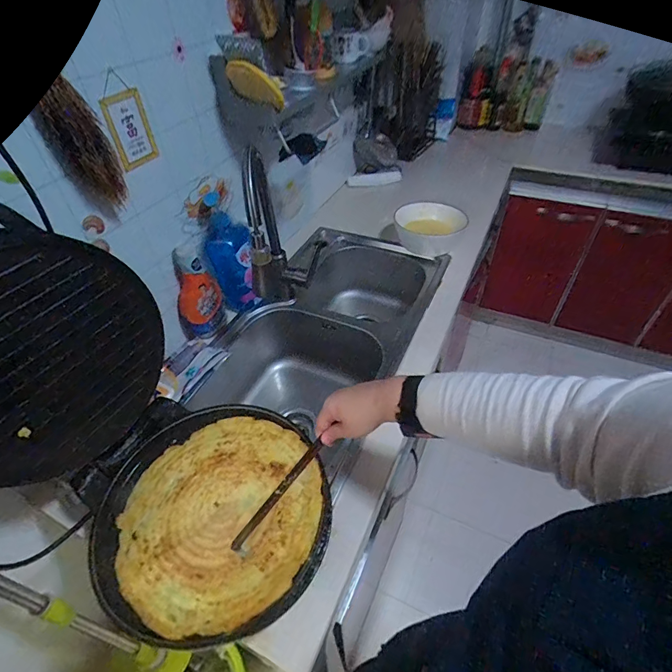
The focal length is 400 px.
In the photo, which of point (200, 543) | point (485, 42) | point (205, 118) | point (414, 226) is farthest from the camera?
point (485, 42)

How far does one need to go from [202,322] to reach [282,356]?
243mm

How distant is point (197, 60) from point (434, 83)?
2.513ft

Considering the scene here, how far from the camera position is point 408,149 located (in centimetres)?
151.9

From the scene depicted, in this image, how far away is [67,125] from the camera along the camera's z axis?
49.3 cm

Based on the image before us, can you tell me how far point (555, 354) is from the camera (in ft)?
6.605

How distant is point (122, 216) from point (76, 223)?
0.077 meters

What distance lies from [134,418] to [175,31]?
0.608 metres

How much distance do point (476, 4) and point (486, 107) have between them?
0.554 m

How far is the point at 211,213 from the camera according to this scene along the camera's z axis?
2.638ft

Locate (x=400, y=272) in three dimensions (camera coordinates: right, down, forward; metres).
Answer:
(0.190, -0.186, 1.162)

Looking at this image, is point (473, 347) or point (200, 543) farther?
point (473, 347)

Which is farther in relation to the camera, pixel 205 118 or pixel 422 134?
pixel 422 134

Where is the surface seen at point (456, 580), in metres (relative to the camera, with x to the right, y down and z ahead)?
(0.385, 0.780, 1.267)

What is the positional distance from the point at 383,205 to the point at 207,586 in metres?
1.233

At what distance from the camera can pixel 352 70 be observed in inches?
43.24

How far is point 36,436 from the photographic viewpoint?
0.510 meters

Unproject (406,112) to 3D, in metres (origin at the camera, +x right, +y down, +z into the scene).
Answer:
(0.230, -0.728, 1.288)

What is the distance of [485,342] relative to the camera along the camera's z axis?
83.01 inches

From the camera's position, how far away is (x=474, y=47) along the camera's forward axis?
56.37 inches

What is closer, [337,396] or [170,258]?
[337,396]

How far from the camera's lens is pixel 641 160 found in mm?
1333

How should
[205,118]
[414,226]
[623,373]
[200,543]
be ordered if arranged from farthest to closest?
1. [623,373]
2. [414,226]
3. [205,118]
4. [200,543]
